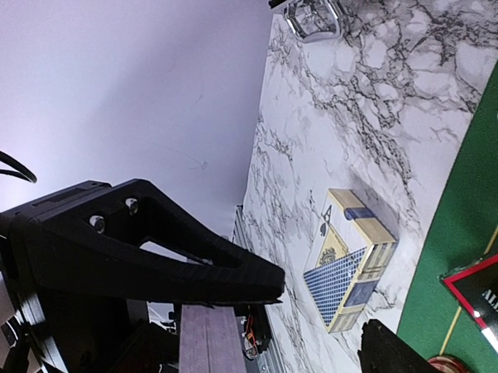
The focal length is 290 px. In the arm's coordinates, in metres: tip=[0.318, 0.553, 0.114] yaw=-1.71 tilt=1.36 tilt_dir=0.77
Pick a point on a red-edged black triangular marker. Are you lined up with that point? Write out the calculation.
Red-edged black triangular marker: pixel (491, 289)
Where the gripper would land, going straight down: (261, 340)
Offset right in the picture ≈ 0.038 m
Offset up in the picture ≈ 0.012 m
Picture right, in the arm's axes = (cos(yaw), sin(yaw)) = (cos(-1.71), sin(-1.71)) = (-0.139, -0.990)
Picture up, in the arm's axes = (-sin(yaw), cos(yaw)) = (0.990, -0.139)
Move = offset right × picture right + offset up × picture up = 0.038 × (-0.139, -0.990) + 0.012 × (0.990, -0.139) = (0.007, -0.039) m
Goal = tip + move = (0.318, 0.553) + (0.007, -0.039) = (0.325, 0.514) m
Length of the move = √(0.007² + (-0.039)²) = 0.040 m
Lined up (within 0.02 m)? 0.040 ≥ 0.02, so no
